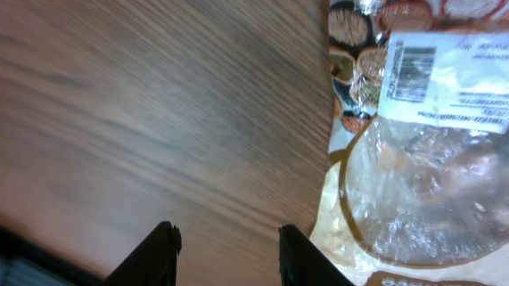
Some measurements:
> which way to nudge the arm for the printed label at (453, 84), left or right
right
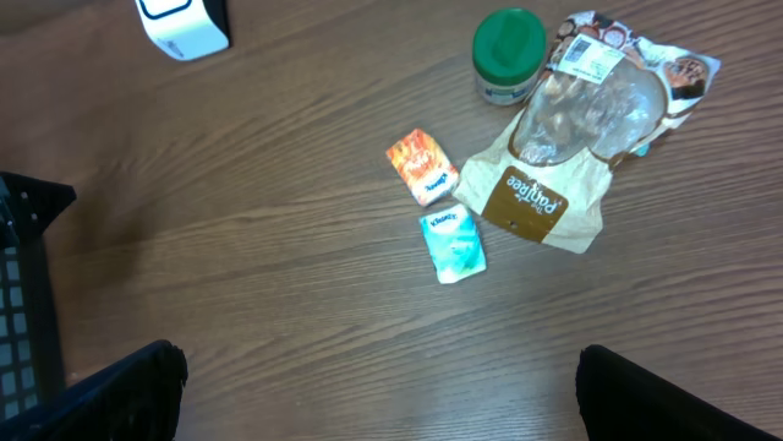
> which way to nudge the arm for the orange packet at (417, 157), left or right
right
